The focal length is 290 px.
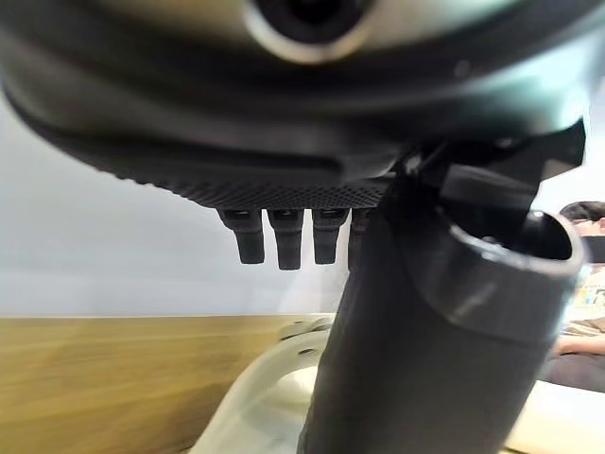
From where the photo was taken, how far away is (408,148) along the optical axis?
0.056 metres

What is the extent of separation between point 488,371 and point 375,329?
0.024 meters

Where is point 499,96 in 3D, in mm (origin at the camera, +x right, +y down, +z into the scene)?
(30, -24, 47)

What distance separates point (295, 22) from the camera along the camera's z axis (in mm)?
42

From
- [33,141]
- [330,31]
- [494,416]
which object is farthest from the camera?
[33,141]

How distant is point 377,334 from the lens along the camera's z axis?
67 millimetres

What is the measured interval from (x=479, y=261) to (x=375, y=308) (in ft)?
0.080

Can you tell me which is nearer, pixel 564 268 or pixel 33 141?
pixel 564 268

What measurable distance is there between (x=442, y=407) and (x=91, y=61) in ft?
0.312

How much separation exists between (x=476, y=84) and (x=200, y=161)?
5.2 centimetres

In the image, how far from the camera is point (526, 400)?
69 millimetres

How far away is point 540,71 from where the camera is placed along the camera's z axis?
0.145 ft

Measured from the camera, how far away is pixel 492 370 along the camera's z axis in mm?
60

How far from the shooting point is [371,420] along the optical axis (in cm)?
7.3

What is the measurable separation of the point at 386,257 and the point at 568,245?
39 mm

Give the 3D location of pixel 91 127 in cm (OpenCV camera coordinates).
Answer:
(-4.1, -2.0, 5.2)

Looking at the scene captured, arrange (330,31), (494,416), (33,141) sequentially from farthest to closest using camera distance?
(33,141), (494,416), (330,31)

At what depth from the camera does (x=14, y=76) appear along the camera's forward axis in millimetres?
44

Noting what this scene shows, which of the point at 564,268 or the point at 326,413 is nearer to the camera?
the point at 564,268

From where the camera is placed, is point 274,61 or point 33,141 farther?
point 33,141

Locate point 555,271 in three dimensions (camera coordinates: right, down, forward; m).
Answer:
(0.046, 0.006, 0.055)

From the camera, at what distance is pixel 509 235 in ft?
0.202
